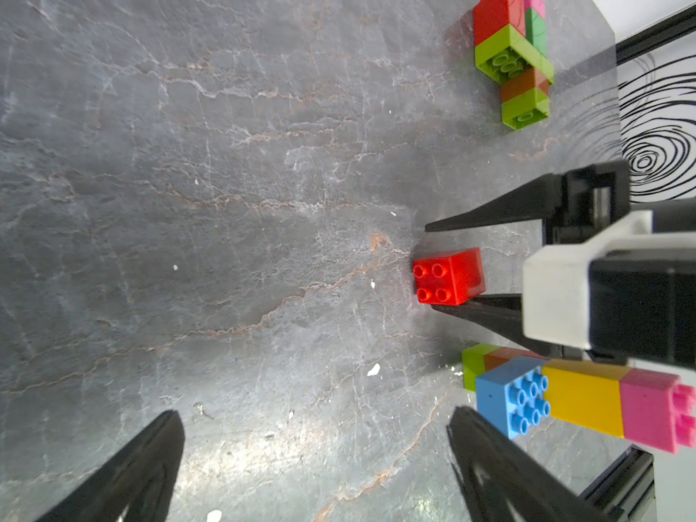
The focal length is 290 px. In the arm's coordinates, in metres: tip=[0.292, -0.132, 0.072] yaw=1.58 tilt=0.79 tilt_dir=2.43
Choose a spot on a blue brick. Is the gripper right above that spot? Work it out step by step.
Blue brick: pixel (512, 386)
Going straight down, the gripper lands at: (242, 379)
Gap right in the picture ~ 0.149 m
Gap up in the picture ~ -0.013 m
Picture right, in the arm's axes = (cos(yaw), sin(yaw)) = (cos(1.58), sin(1.58)) = (-0.009, 1.000)
Picture up, in the arm's axes = (-sin(yaw), cos(yaw)) = (-1.000, -0.009)
Move = gap right * picture right + gap up * picture up = 0.149 * (-0.009, 1.000) + (-0.013) * (-1.000, -0.009) = (0.012, 0.149) m
Target = tip + move = (0.292, -0.132) + (0.012, 0.149) = (0.304, 0.017) m
Distance to move = sqrt(0.012**2 + 0.149**2) = 0.149 m
Lined up (within 0.02 m)? 0.149 >= 0.02, so no
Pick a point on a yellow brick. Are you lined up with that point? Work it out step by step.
Yellow brick: pixel (584, 392)
Going straight down, the gripper lands at: (242, 379)
Gap right in the picture ~ 0.187 m
Gap up in the picture ~ -0.017 m
Picture right, in the arm's axes = (cos(yaw), sin(yaw)) = (cos(1.58), sin(1.58)) = (-0.009, 1.000)
Picture up, in the arm's axes = (-sin(yaw), cos(yaw)) = (-1.000, -0.009)
Move = gap right * picture right + gap up * picture up = 0.187 * (-0.009, 1.000) + (-0.017) * (-1.000, -0.009) = (0.015, 0.187) m
Target = tip + move = (0.292, -0.132) + (0.015, 0.187) = (0.307, 0.055) m
Distance to move = sqrt(0.015**2 + 0.187**2) = 0.188 m
Lined up (within 0.02 m)? 0.188 >= 0.02, so no
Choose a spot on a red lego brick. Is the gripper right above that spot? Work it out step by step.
Red lego brick: pixel (448, 274)
Going straight down, the gripper lands at: (242, 379)
Gap right in the picture ~ 0.132 m
Gap up in the picture ~ 0.053 m
Picture right, in the arm's axes = (cos(yaw), sin(yaw)) = (cos(1.58), sin(1.58)) = (-0.009, 1.000)
Picture up, in the arm's axes = (-sin(yaw), cos(yaw)) = (-1.000, -0.009)
Move = gap right * picture right + gap up * picture up = 0.132 * (-0.009, 1.000) + 0.053 * (-1.000, -0.009) = (-0.054, 0.132) m
Target = tip + move = (0.292, -0.132) + (-0.054, 0.132) = (0.238, 0.000) m
Distance to move = sqrt((-0.054)**2 + 0.132**2) = 0.143 m
Lined up (within 0.02 m)? 0.143 >= 0.02, so no
